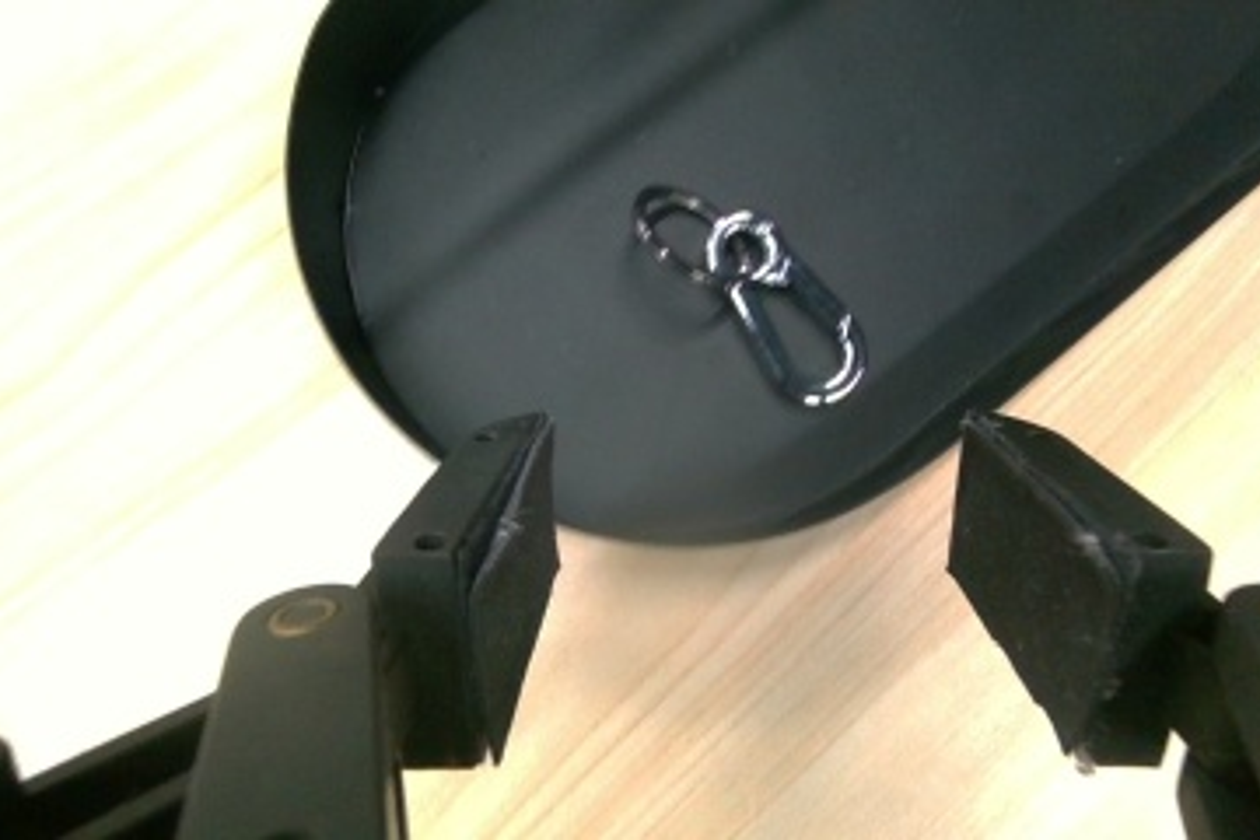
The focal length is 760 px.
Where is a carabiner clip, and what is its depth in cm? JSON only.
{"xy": [750, 267], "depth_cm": 17.9}
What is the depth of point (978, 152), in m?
0.19
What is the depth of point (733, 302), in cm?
17.8
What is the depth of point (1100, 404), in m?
0.18
